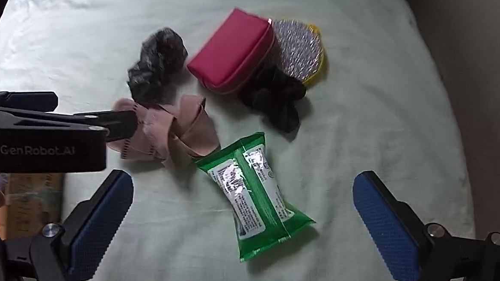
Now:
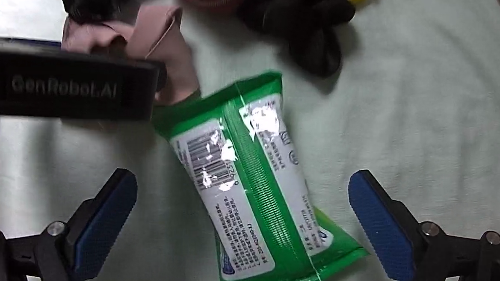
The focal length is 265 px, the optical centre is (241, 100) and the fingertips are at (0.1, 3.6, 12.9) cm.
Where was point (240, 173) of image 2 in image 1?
[245, 183]
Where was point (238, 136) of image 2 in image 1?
[243, 166]
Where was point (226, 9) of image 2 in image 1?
[231, 95]
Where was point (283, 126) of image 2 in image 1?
[265, 160]
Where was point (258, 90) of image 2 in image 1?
[252, 143]
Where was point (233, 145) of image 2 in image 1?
[241, 171]
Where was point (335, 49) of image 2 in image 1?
[294, 115]
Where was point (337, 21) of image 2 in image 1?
[295, 99]
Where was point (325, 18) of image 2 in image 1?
[287, 98]
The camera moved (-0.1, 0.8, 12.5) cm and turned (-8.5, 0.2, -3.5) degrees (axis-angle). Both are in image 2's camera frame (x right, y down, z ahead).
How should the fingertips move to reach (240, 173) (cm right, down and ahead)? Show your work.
In image 1: (245, 183)
Lens distortion: too large to triangulate
Estimated depth ≈ 11.6 cm
Right of the camera = (x − centre x) × depth ÷ focal length = (240 − 241) × 11.6 ÷ 265 = 0.0 cm
Down from the camera = (y − centre y) × depth ÷ focal length = (173 − 100) × 11.6 ÷ 265 = 3.2 cm
From the fingertips = (right, down, depth) − fingertips = (0.0, 3.2, 11.6) − (0.1, 3.6, 12.9) = (-0.1, -0.4, -1.3) cm
Between the fingers? yes
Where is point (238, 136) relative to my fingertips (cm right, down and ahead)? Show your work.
In image 1: (243, 166)
Lens distortion: too large to triangulate
Estimated depth ≈ 12.2 cm
Right of the camera = (x − centre x) × depth ÷ focal length = (238 − 241) × 12.2 ÷ 265 = -0.1 cm
Down from the camera = (y − centre y) × depth ÷ focal length = (136 − 100) × 12.2 ÷ 265 = 1.7 cm
From the fingertips = (right, down, depth) − fingertips = (-0.1, 1.7, 12.2) − (0.1, 3.6, 12.9) = (-0.2, -1.9, -0.7) cm
Between the fingers? no
